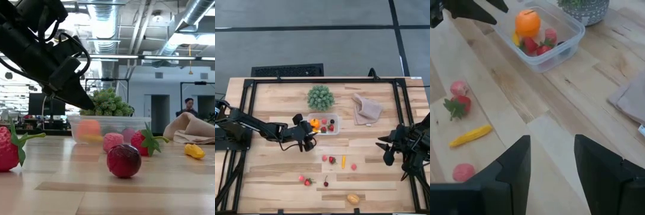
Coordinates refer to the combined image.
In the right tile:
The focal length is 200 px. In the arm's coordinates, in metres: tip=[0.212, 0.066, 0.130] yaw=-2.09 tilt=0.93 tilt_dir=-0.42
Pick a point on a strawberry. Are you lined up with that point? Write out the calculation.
Strawberry: at (457, 105)
Spot straight below the gripper: (560, 190)
Error right in the image ≈ -0.153 m
Error up in the image ≈ 0.125 m
Image right, in the arm's axes = (cos(yaw), sin(yaw)) = (cos(-2.09), sin(-2.09)) = (-0.496, -0.868)
Image up, in the arm's axes = (-sin(yaw), cos(yaw)) = (0.868, -0.496)
Move = error right × image right + error up × image up = -0.153 × (-0.496, -0.868) + 0.125 × (0.868, -0.496) = (0.184, 0.071) m
Goal = tip + move = (0.212, 0.066) + (0.184, 0.071) = (0.396, 0.137) m
Distance to move = √(0.184² + 0.071²) = 0.197 m
Lined up (within 0.02 m)? 0.197 ≥ 0.02, so no
